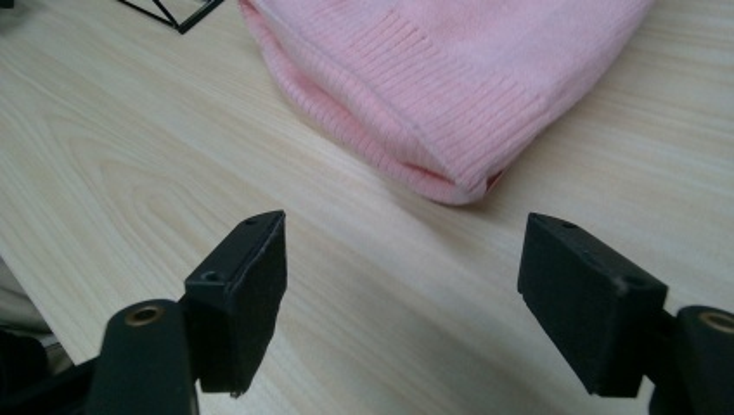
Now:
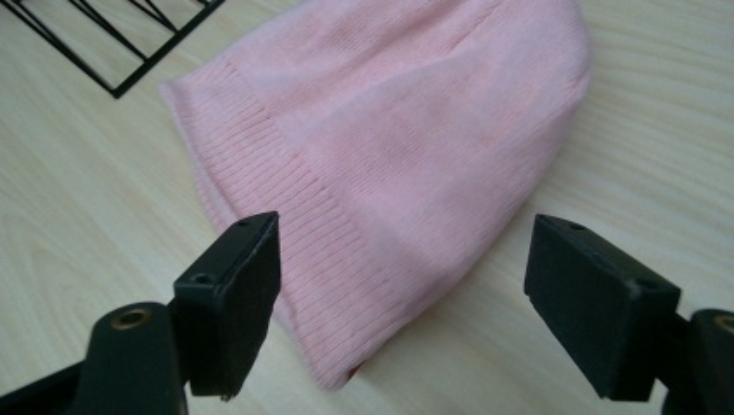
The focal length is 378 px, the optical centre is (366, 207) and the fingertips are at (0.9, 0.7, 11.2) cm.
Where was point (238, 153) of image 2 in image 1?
[328, 21]
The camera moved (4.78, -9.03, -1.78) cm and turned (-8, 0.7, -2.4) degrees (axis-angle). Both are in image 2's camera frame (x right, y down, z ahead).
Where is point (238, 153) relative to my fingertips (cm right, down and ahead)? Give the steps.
Match in image 1: (328, 21)
Lens distortion: small
Corrected for the turn = (328, 21) rotated by (8, -0.7, 2.4) degrees = (330, -52)
Shift in y = -52 − 153 = -205 px
Pixels from centre = -52 − 207 = -259 px
Depth = (focal length × move down − pixels from centre × move ahead) ÷ shift = (378 × (-9.03) − (-259) × (-1.78)) ÷ (-205) = (-3413.34 − 461.02) ÷ (-205) = -3874.36 ÷ (-205) = 18.9 cm
Right of the camera = (x − centre x) × depth ÷ focal length = (238 − 366) × 18.9 ÷ 378 = -6.4 cm
Down from the camera = (y − centre y) × depth ÷ focal length = (153 − 207) × 18.9 ÷ 378 = -2.7 cm
Offset = (right, down, depth) − fingertips = (-6.4, -2.7, 18.9) − (0.9, 0.7, 11.2) = (-7.3, -3.4, 7.7) cm
Would closing now pinch that exact spot? no
